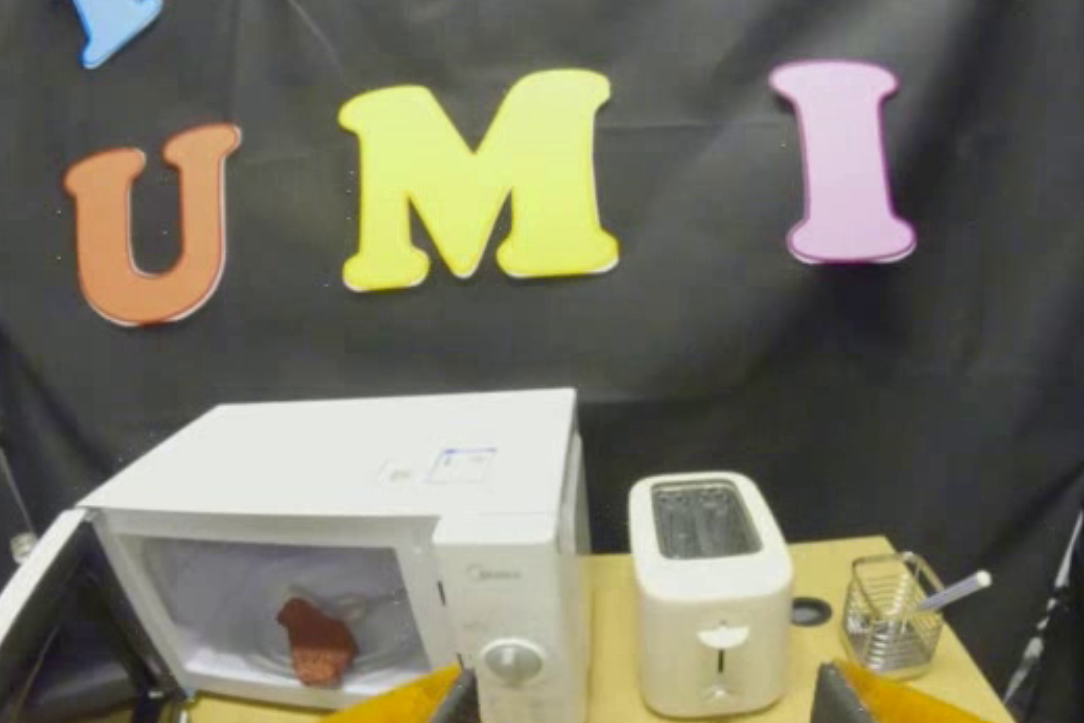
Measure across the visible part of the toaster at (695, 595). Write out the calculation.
True size ≈ 11.7 cm
Edges: (637, 600), (791, 589)
Apparent size = √((791 - 637)² + (600 - 589)²) = 154 px
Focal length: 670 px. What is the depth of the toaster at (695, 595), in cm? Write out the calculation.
Distance from the camera = focal length · true size / apparent size = 670 · 11.7 / 154 = 50.9 cm
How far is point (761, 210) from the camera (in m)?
0.79
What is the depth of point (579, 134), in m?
0.79
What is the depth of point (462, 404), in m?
0.65
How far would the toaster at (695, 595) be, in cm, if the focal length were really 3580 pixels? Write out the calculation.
Distance from the camera = focal length · true size / apparent size = 3580 · 11.7 / 154 = 272.0 cm
